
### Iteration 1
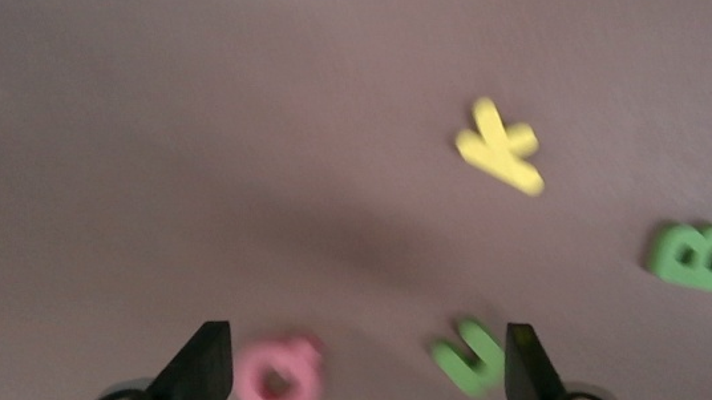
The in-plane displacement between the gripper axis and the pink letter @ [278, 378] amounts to 4.0 centimeters to the left and 3.2 centimeters down.

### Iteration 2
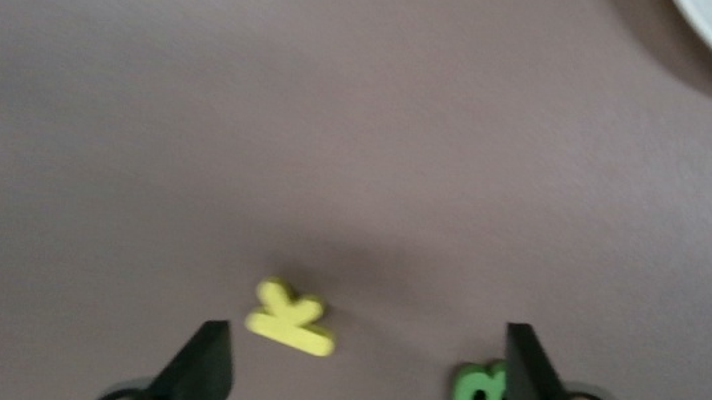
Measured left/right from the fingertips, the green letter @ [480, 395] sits 4.3 centimeters to the right.

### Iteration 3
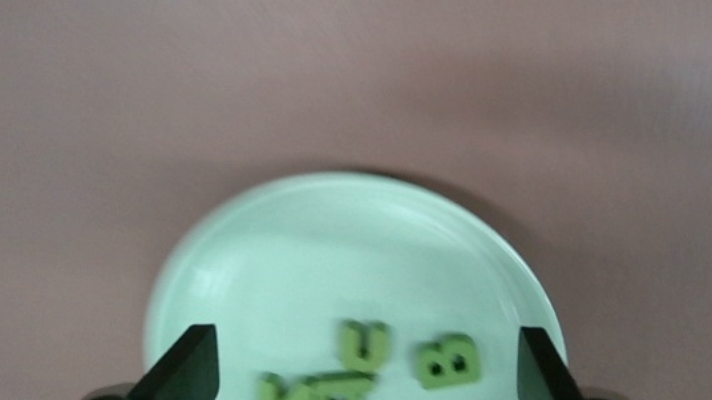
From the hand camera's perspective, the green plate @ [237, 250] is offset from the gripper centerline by 1.1 centimeters up.
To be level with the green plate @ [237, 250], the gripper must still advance 8.9 centimeters.
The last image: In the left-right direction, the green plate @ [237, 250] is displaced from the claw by 7.0 centimeters to the left.
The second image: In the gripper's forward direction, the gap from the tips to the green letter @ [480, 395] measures 4.3 centimeters.
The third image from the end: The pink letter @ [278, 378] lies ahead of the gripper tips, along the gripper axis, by 4.6 centimeters.
